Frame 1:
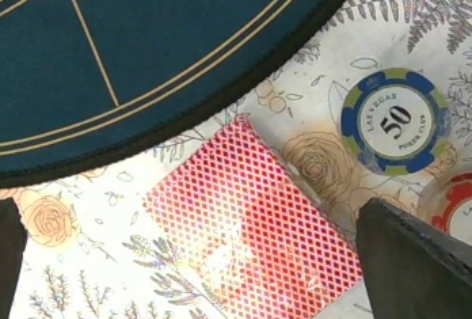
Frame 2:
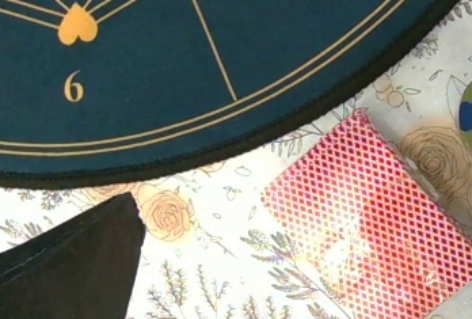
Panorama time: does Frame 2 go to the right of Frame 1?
No.
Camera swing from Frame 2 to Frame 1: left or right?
Right.
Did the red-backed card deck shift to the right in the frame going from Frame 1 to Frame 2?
Yes.
